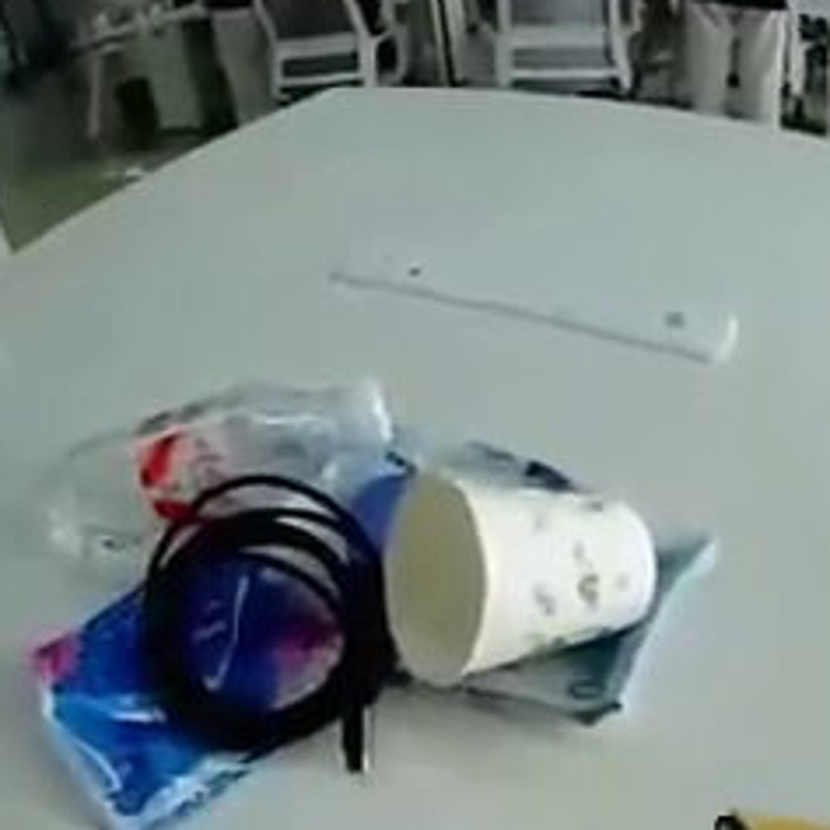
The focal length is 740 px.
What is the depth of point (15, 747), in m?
0.293
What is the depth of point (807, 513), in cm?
30.6
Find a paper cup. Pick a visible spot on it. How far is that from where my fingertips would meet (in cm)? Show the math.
Where the fingertips would meet: at (386, 799), depth: about 12.8 cm
Paper cup: at (502, 576), depth: about 21.7 cm
Forward = object depth - fingertip depth = 21.7 - 12.8 = 8.9 cm
Right of the fingertips: about 4.2 cm
Down from the fingertips: about -3.2 cm
Total distance = sqrt(forward^2 + right^2 + down^2) = sqrt(8.9^2 + 4.2^2 + (-3.2)^2) = 10.3 cm
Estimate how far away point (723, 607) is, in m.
0.280
